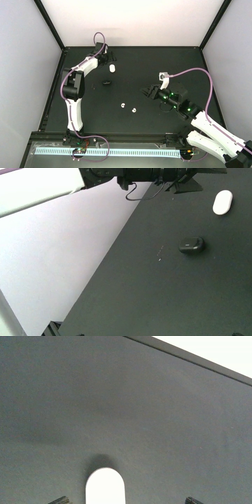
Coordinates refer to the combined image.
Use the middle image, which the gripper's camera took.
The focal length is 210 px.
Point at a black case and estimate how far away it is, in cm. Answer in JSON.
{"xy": [191, 244], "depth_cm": 45.8}
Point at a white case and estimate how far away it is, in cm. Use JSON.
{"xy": [223, 202], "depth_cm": 48.4}
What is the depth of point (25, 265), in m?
0.654
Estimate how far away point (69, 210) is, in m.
0.728
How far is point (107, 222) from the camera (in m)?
0.819
